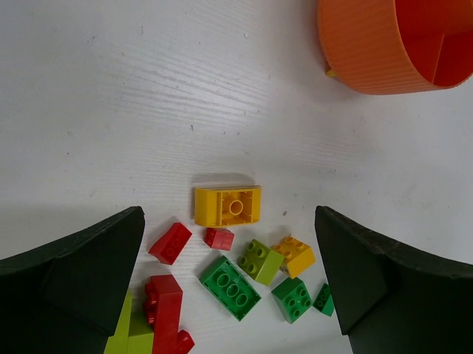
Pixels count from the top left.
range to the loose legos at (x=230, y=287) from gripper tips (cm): 15.3
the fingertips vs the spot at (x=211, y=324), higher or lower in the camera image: higher
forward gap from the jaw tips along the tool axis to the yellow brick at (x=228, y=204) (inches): 2.3
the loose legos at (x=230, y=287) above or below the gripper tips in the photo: below
